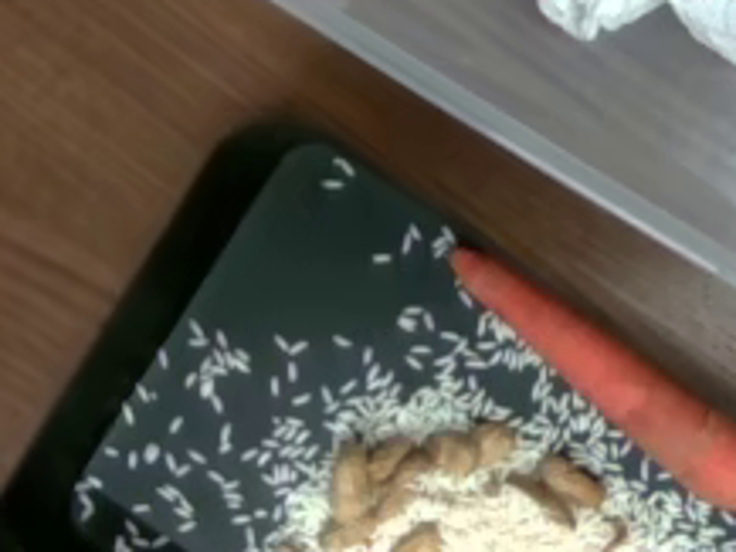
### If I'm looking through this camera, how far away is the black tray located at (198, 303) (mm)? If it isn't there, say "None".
394

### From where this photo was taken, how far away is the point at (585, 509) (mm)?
371

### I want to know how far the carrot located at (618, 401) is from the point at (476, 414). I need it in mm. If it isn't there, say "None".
54

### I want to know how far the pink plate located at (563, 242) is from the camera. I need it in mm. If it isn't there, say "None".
None

